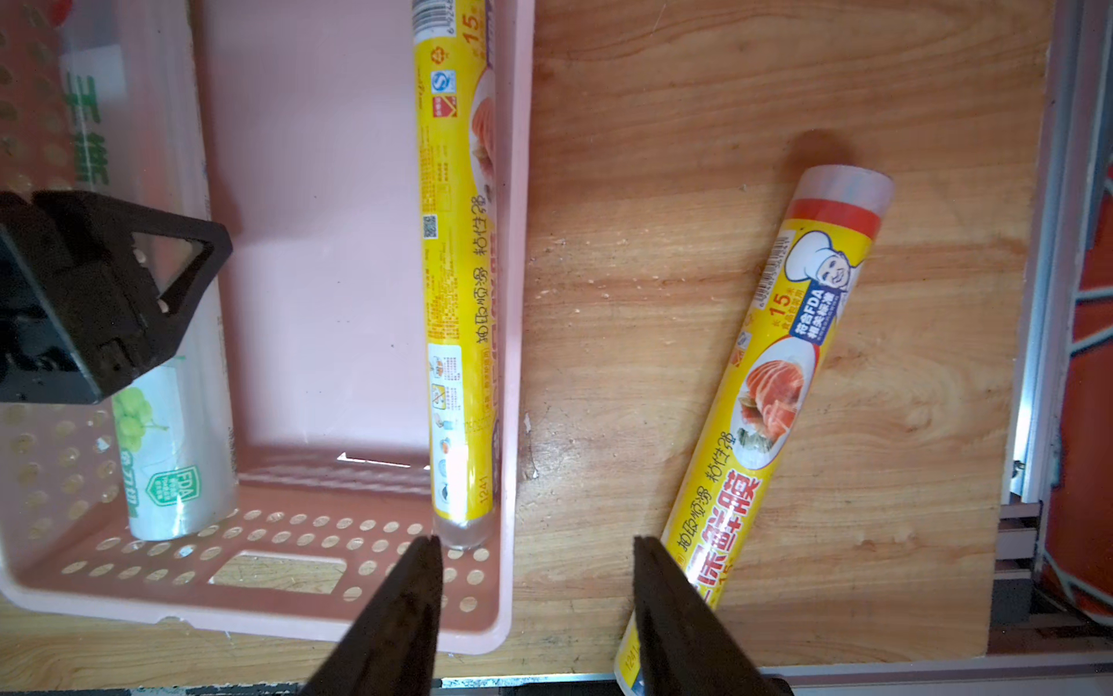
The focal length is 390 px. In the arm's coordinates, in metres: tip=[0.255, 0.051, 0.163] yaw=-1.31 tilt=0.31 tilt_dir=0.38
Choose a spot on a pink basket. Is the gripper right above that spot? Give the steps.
Pink basket: at (303, 76)
Going straight down, the gripper lands at: (558, 388)
Error right in the picture ≈ -0.146 m
Error up in the picture ≈ 0.168 m
Picture right, in the arm's axes = (cos(yaw), sin(yaw)) = (cos(-1.31), sin(-1.31)) = (0.258, -0.966)
Picture up, in the arm's axes = (-sin(yaw), cos(yaw)) = (0.966, 0.258)
Move = error right × picture right + error up × picture up = -0.146 × (0.258, -0.966) + 0.168 × (0.966, 0.258) = (0.125, 0.184) m
Goal = tip + move = (0.255, 0.051) + (0.125, 0.184) = (0.380, 0.235) m
Distance to move = √(0.125² + 0.184²) = 0.222 m
Lined up (within 0.02 m)? 0.222 ≥ 0.02, so no
